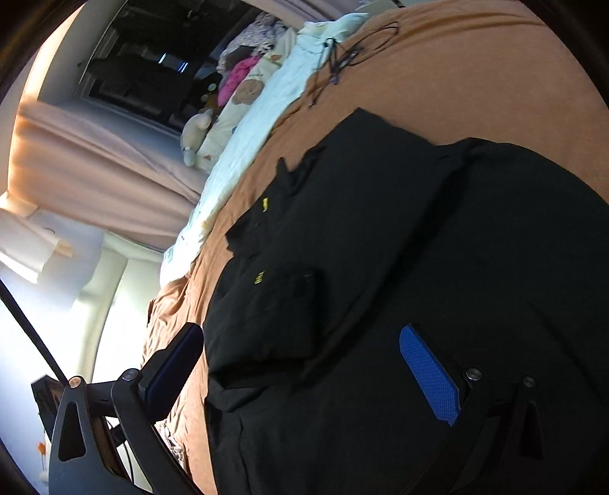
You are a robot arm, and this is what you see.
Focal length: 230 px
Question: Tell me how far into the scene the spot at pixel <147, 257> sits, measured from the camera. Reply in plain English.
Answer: The spot at pixel <147, 257> has a depth from the camera of 152.9 centimetres.

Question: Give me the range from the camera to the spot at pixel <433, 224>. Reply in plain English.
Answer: From the lens, the spot at pixel <433, 224> is about 18.0 centimetres away.

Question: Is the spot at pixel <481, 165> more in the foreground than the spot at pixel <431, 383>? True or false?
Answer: false

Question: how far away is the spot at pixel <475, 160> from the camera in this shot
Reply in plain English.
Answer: From the viewpoint of this photo, the spot at pixel <475, 160> is 16.0 centimetres away.

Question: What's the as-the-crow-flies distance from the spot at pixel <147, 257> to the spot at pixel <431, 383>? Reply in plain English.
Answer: The distance from the spot at pixel <147, 257> to the spot at pixel <431, 383> is 190.3 centimetres.

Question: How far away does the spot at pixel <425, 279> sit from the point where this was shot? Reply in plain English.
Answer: Seen from the camera, the spot at pixel <425, 279> lies at a depth of 17.0 centimetres.

